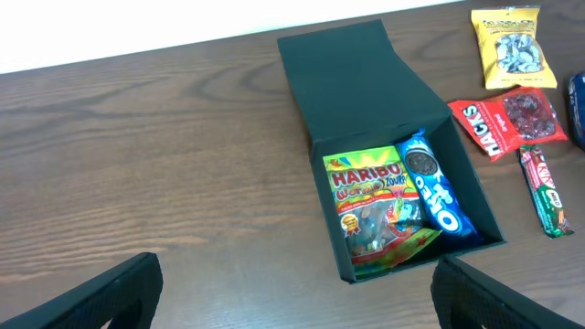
<question>Determine where the Oreo packet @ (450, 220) lies with respect to the gripper's fingertips, reporting x, y, z in centimetres with camera axes x right, y down, z forward.</question>
<answer>(21.3, 4.3, 30.8)</answer>
